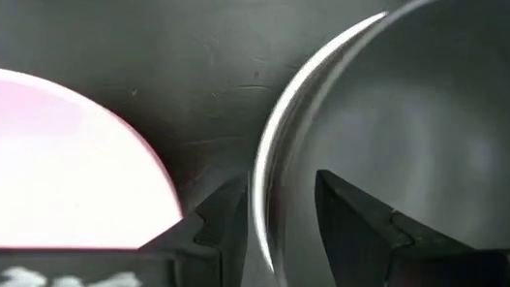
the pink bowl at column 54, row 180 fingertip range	0.134 m
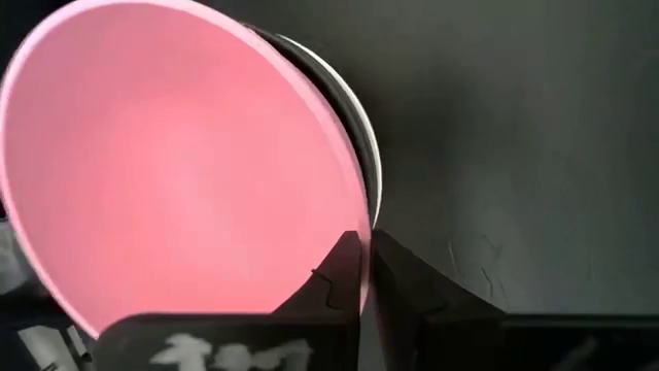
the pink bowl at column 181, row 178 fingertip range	0.106 m
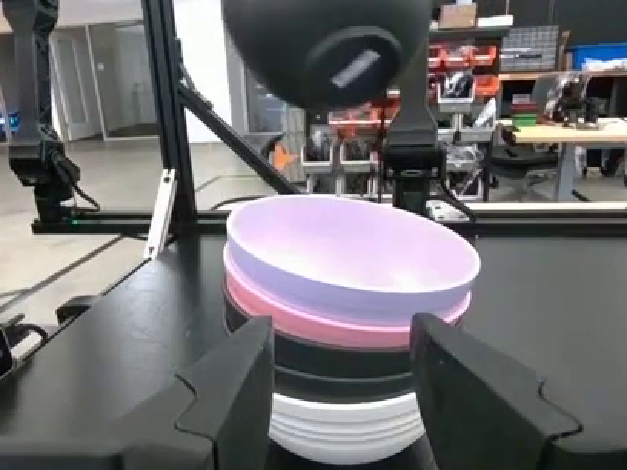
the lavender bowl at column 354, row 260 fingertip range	0.250 m
